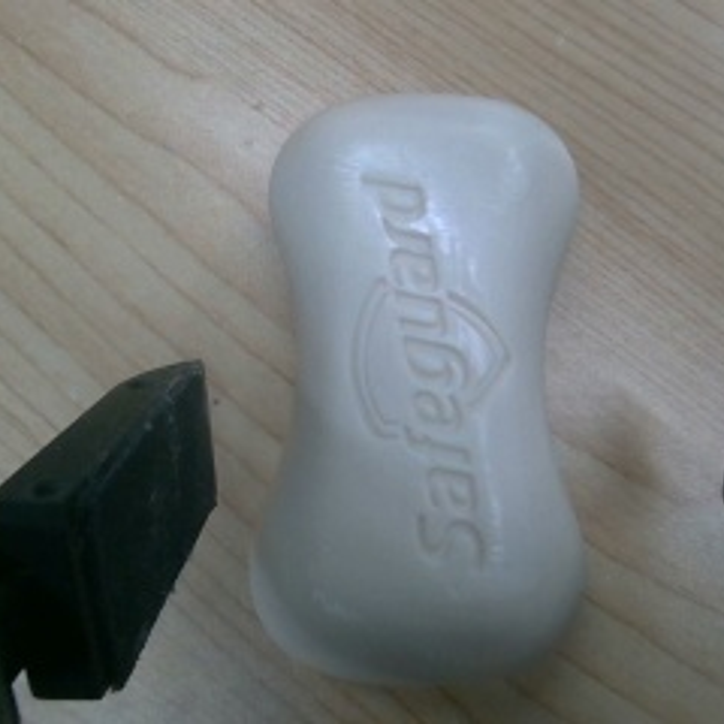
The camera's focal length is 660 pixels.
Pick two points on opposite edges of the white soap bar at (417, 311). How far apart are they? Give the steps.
Actual size ≈ 9.0 cm
Opposite edges: (417, 98), (417, 683)
Apparent size = 683 − 98 = 585 px
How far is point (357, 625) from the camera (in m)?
0.091
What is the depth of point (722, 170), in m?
0.129
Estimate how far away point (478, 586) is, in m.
0.090
